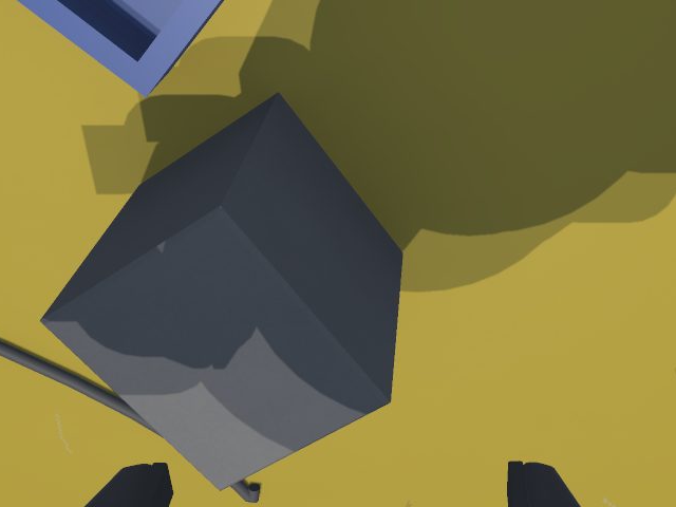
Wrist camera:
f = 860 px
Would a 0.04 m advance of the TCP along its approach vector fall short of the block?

no

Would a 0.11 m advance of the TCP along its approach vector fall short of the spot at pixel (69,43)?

no

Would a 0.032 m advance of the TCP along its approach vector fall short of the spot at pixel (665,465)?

yes

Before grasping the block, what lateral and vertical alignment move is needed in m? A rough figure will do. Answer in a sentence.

Move 0.02 m left and 0.02 m up to align with the block.

